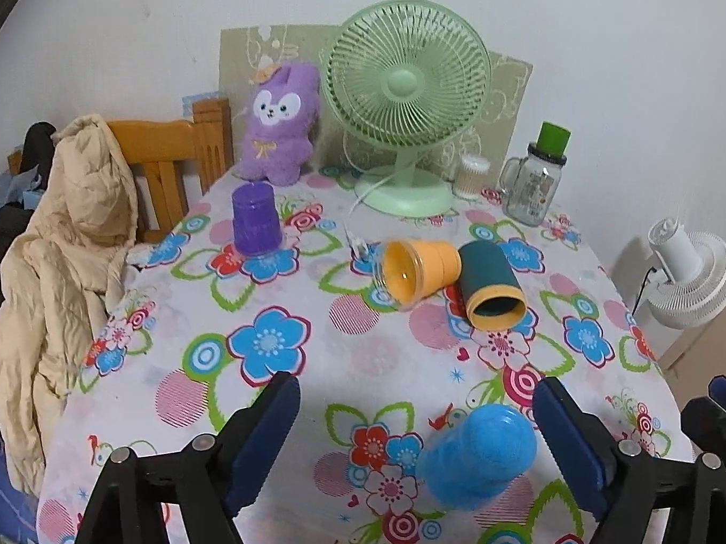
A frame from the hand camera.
Which side of the photo is the blue cup at column 479, row 456 on, right or left?
Answer: right
If the green fan drifted to the left in the image, would it gain clearance from the purple cup at column 257, row 230?
Answer: no
In image pixel coordinates, with x growing rightward, does the orange cup at column 402, row 271 have a larger x value than the purple cup at column 257, row 230?
Answer: yes
If this shot were displayed unmirrored, unlike a selfie preview, is the orange cup at column 402, row 271 on the left or right of the plush rabbit?
Answer: right
If the image were flipped only top to bottom, which side of the plush rabbit would the green fan be on, right or left?
Answer: right
Would it be correct to say the blue cup at column 479, row 456 sits farther from the lens than the plush rabbit?
Answer: no
